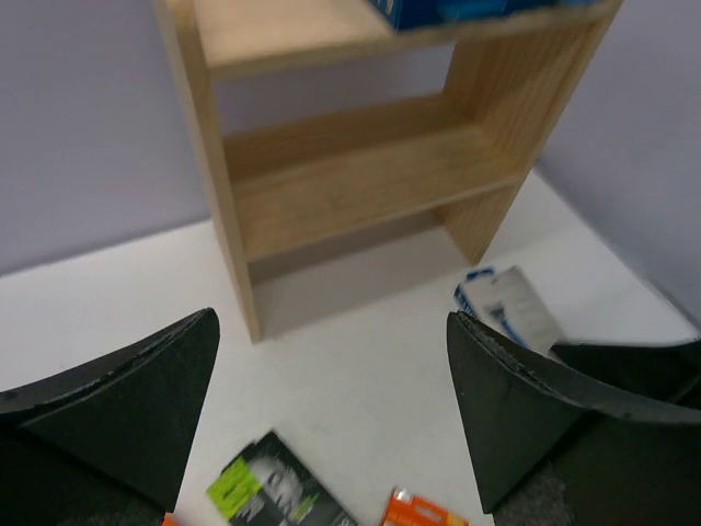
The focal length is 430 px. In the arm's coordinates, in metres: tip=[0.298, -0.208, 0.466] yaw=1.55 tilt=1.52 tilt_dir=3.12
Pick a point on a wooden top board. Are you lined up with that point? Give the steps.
Wooden top board: pixel (252, 37)
Where the gripper would land, going straight down: (315, 496)
Offset right in the picture ≈ -0.065 m
Offset up in the picture ≈ 0.241 m
Picture right, in the arm's axes = (cos(yaw), sin(yaw)) = (cos(1.55), sin(1.55)) = (0.021, 1.000)
Picture up, in the arm's axes = (-sin(yaw), cos(yaw)) = (-1.000, 0.021)
Move = offset right × picture right + offset up × picture up = -0.065 × (0.021, 1.000) + 0.241 × (-1.000, 0.021) = (-0.242, -0.060) m
Goal = tip + move = (0.298, -0.208) + (-0.242, -0.060) = (0.056, -0.268) m
Distance to move = √((-0.242)² + (-0.060)²) = 0.249 m
Lined up (within 0.02 m)? 0.249 ≥ 0.02, so no
